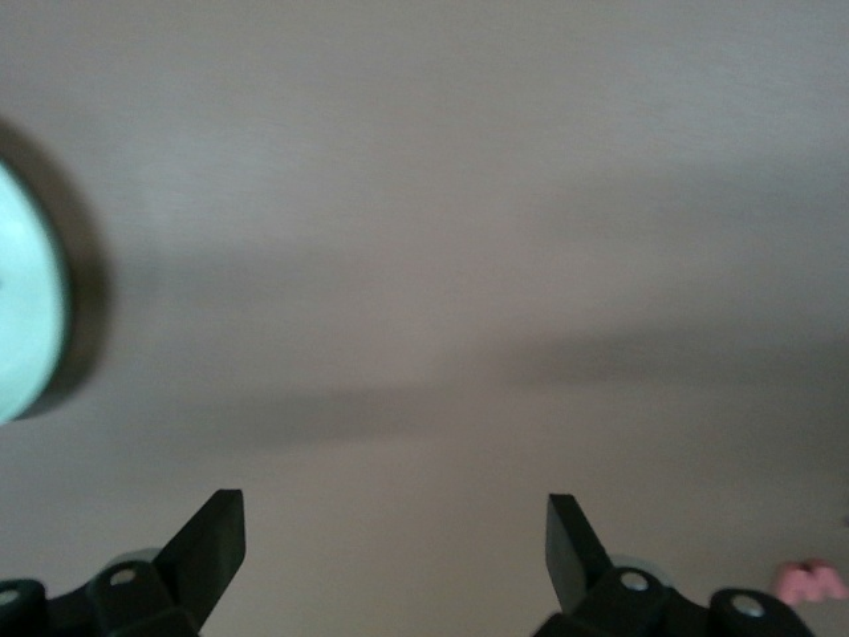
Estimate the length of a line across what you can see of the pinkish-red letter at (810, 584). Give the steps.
Physical span ≈ 2.3 cm
Edge pixels: (807, 562), (813, 601)
Apparent span = √((813 - 807)² + (601 - 562)²) = 39 px
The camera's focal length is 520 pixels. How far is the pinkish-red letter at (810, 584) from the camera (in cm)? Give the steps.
Depth = focal length × physical span / apparent span = 520 × 2.3 / 39 = 30.7 cm
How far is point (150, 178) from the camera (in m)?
0.285
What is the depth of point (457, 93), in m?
0.261
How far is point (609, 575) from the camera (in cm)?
10.8
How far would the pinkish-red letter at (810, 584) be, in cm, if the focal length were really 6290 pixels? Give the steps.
Depth = focal length × physical span / apparent span = 6290 × 2.3 / 39 = 370.9 cm
